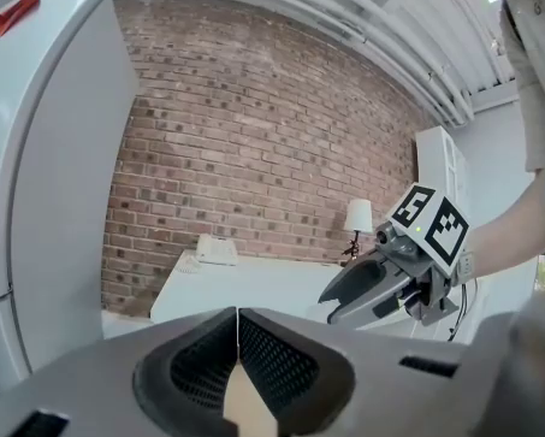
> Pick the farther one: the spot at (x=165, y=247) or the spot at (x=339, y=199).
The spot at (x=339, y=199).
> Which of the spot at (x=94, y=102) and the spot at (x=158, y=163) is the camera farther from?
The spot at (x=158, y=163).
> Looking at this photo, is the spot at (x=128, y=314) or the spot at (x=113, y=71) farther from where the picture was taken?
The spot at (x=128, y=314).
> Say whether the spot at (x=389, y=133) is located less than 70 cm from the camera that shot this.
Nope.
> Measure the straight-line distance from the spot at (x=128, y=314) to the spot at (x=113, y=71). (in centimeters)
Roughly 105.2 cm.
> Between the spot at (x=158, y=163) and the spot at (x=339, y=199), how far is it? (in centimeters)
Roughly 102.2 cm.
